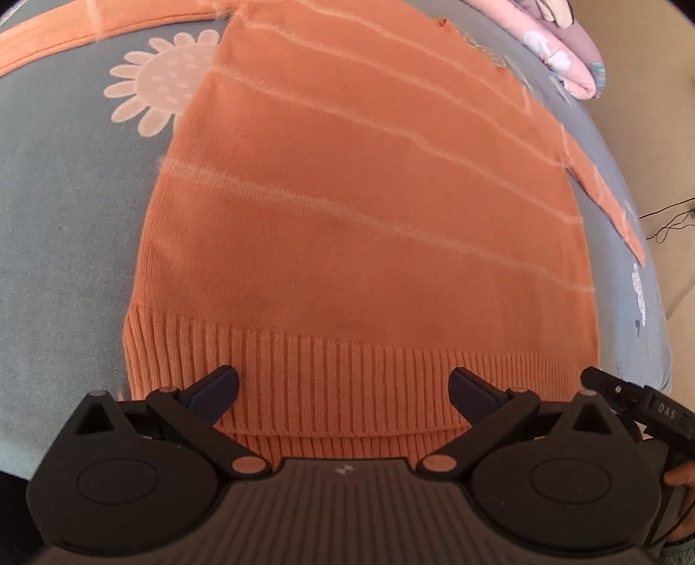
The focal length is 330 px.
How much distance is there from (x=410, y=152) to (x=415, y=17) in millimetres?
309

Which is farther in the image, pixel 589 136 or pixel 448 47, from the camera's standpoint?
pixel 589 136

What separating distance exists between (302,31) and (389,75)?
93 millimetres

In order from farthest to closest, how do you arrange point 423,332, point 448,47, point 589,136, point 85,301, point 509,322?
1. point 589,136
2. point 448,47
3. point 509,322
4. point 423,332
5. point 85,301

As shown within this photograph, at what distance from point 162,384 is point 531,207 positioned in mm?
359

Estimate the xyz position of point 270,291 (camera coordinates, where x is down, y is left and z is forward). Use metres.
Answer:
(0.000, 0.038, 0.167)

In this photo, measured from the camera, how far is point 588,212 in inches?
15.91

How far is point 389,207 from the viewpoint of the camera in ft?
0.692

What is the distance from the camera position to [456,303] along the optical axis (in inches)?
8.53

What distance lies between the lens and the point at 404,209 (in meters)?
0.217

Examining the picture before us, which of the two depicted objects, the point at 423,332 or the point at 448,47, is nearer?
the point at 423,332

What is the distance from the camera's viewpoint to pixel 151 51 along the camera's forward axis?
0.566ft

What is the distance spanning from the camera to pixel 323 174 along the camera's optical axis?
0.196 metres

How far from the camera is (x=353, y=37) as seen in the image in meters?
0.250

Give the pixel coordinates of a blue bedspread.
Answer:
[64, 208]

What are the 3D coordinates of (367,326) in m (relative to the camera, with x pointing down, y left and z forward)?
(0.019, -0.013, 0.185)

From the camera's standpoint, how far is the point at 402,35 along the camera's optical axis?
288mm

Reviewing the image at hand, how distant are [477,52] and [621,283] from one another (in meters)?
0.466

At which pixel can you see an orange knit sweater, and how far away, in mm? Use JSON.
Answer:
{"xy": [356, 208], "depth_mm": 200}
